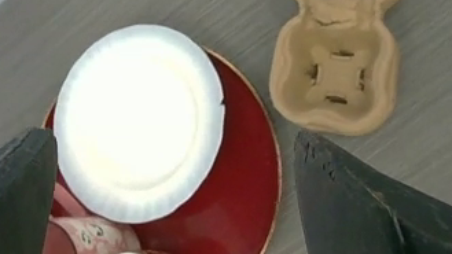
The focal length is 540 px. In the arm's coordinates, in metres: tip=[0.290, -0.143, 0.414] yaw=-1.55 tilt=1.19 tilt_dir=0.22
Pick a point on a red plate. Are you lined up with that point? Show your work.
Red plate: pixel (220, 231)
Spot straight below the gripper: (365, 193)
Gap right in the picture ≈ -0.144 m
Gap up in the picture ≈ -0.034 m
Picture right, in the arm's axes = (cos(yaw), sin(yaw)) = (cos(-1.55), sin(-1.55)) = (0.021, -1.000)
Picture up, in the arm's axes = (-sin(yaw), cos(yaw)) = (1.000, 0.021)
Move = gap right × picture right + gap up × picture up = -0.144 × (0.021, -1.000) + (-0.034) × (1.000, 0.021) = (-0.037, 0.143) m
Target = tip + move = (0.290, -0.143) + (-0.037, 0.143) = (0.253, 0.000) m
Length of the move = √((-0.037)² + 0.143²) = 0.148 m
Lined up (within 0.02 m)? 0.148 ≥ 0.02, so no
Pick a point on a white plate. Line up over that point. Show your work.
White plate: pixel (140, 110)
Spot straight below the gripper: (365, 193)
Gap right in the picture ≈ -0.227 m
Gap up in the picture ≈ 0.095 m
Picture right, in the arm's axes = (cos(yaw), sin(yaw)) = (cos(-1.55), sin(-1.55)) = (0.021, -1.000)
Picture up, in the arm's axes = (-sin(yaw), cos(yaw)) = (1.000, 0.021)
Move = gap right × picture right + gap up × picture up = -0.227 × (0.021, -1.000) + 0.095 × (1.000, 0.021) = (0.090, 0.229) m
Target = tip + move = (0.290, -0.143) + (0.090, 0.229) = (0.380, 0.086) m
Length of the move = √(0.090² + 0.229²) = 0.246 m
Lined up before the move (within 0.02 m)? 0.246 ≥ 0.02, so no
